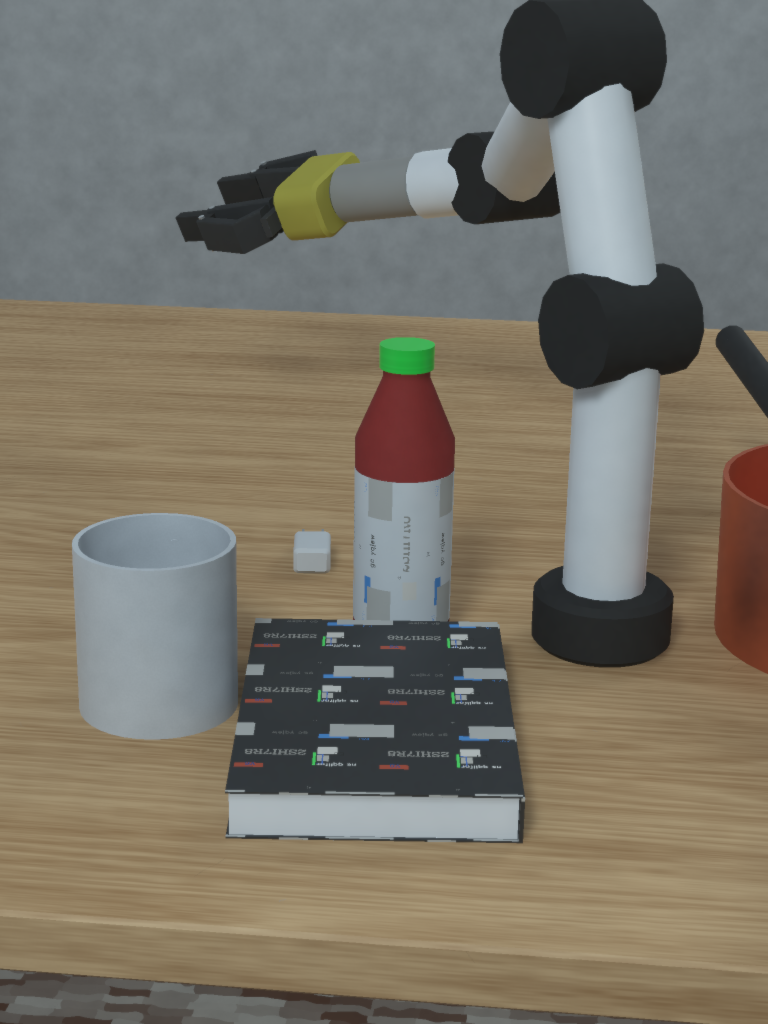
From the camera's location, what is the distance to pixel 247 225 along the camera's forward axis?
4.166 feet

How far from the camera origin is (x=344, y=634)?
3.144ft

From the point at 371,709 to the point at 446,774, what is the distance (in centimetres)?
7.5

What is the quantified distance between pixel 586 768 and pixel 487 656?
0.308 ft

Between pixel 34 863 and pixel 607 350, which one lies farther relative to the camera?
pixel 607 350

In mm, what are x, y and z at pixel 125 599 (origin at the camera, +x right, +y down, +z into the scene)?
(-127, 43, 865)

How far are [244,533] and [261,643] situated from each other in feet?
0.769

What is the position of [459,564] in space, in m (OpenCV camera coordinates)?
(0.048, 0.034, 1.125)

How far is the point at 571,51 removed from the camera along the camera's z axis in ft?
2.954

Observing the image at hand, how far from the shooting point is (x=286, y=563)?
1.121 meters

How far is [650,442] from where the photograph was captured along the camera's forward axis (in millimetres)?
960

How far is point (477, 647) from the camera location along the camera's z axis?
94.5cm

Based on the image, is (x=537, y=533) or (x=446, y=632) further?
(x=537, y=533)

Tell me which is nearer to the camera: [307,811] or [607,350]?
[307,811]

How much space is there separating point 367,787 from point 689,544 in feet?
1.432

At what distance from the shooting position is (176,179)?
13.385 feet

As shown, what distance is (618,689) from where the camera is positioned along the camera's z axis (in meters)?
0.955

